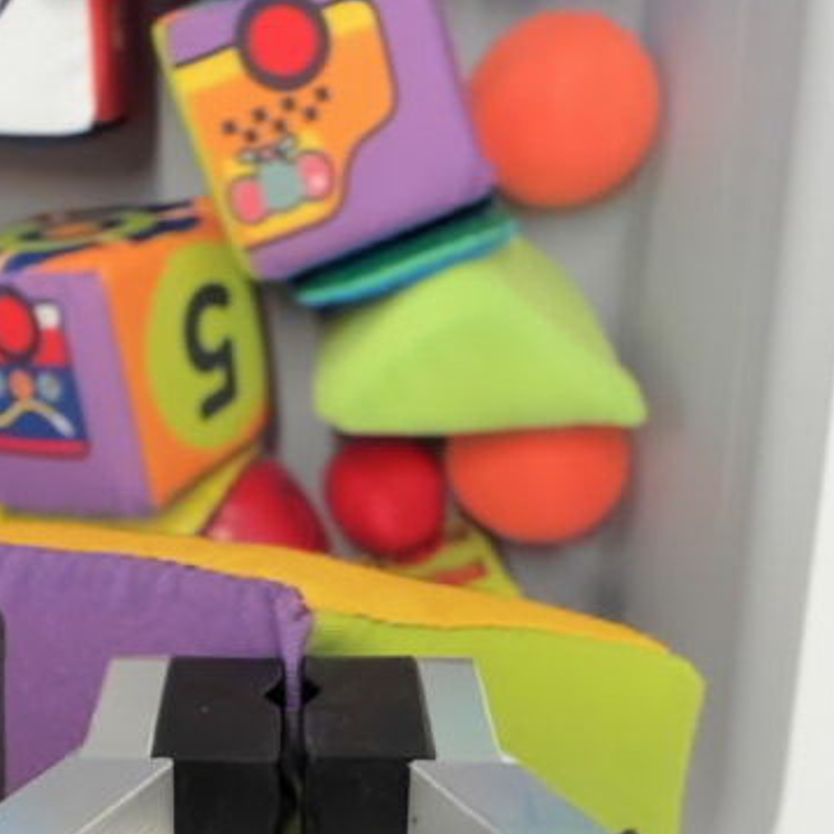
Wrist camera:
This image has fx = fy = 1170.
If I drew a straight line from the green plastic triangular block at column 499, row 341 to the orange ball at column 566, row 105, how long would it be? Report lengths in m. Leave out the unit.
0.074
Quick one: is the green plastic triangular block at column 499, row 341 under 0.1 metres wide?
yep
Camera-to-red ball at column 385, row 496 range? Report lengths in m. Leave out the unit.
0.407
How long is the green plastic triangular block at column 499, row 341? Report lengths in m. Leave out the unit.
0.086
